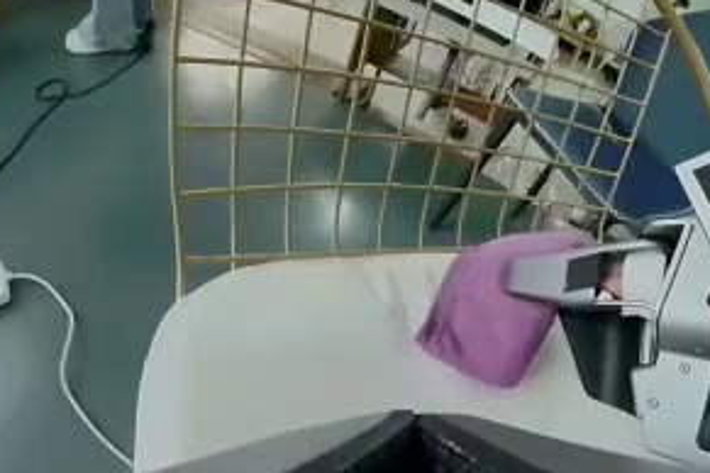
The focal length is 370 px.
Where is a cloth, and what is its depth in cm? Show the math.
Position in the image: (484, 310)
Endpoints: (462, 374), (533, 232)
Span in the image = sqrt((533 - 462)^2 + (374 - 232)^2) = 159 px
Physical span ≈ 11.0 cm
Distance = focal length * physical span / span in the image = 370 * 11.0 / 159 = 25.6 cm
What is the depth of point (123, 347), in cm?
52.3
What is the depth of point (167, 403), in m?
0.145
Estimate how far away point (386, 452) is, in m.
0.076
